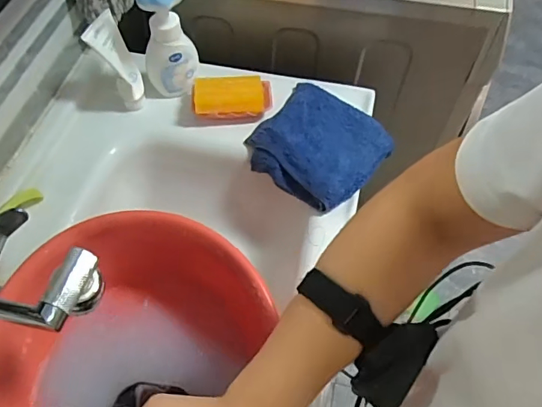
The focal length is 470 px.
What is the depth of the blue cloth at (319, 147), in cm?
72.0
